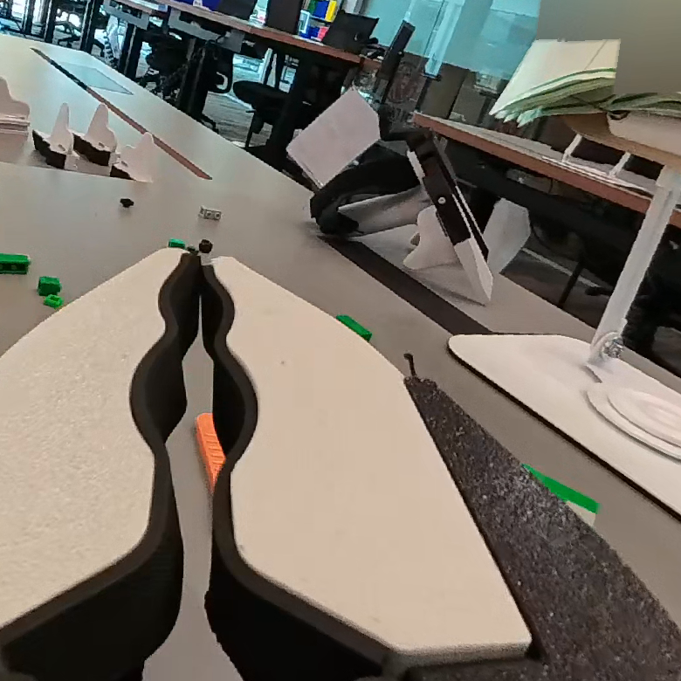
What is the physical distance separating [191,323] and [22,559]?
0.058 meters

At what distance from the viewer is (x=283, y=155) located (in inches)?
151.03

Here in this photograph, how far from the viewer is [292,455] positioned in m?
0.084

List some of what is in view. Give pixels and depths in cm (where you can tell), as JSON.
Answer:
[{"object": "white stand", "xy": [677, 456], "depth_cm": 43.4}, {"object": "table", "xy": [268, 202]}]

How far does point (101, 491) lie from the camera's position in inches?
2.93

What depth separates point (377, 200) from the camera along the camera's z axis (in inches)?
24.83

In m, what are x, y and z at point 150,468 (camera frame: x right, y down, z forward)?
(-0.022, 0.015, 0.078)

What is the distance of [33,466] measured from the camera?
7.6 cm

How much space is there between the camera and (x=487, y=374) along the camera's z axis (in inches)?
18.00

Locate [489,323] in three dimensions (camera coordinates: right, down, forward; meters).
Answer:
(0.105, -0.015, 0.564)

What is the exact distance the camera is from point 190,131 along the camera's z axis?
1.096 metres

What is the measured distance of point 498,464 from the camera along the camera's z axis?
0.289 feet
